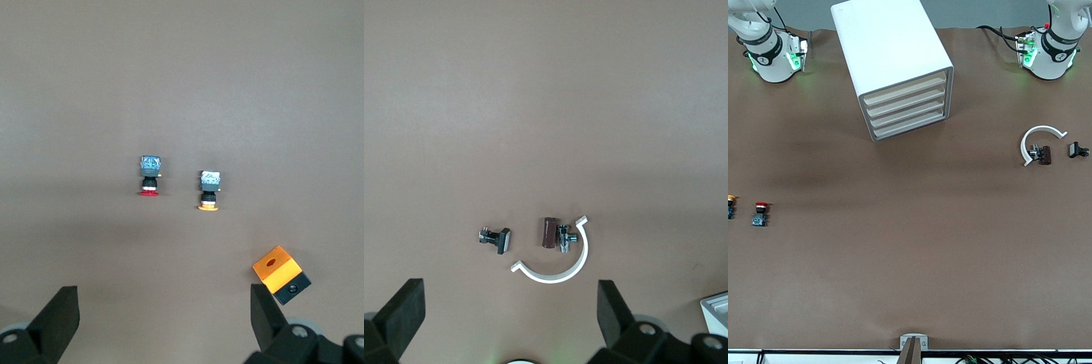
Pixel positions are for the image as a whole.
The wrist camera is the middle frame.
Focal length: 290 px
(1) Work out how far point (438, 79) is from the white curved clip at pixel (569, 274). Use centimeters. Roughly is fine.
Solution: 49cm
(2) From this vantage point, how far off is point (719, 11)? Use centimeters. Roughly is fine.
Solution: 58cm
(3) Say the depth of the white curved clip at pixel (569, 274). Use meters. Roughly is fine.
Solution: 0.64m
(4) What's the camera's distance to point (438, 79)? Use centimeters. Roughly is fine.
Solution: 59cm
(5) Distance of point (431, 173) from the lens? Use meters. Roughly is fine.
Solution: 0.62m
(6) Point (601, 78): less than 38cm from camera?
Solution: no
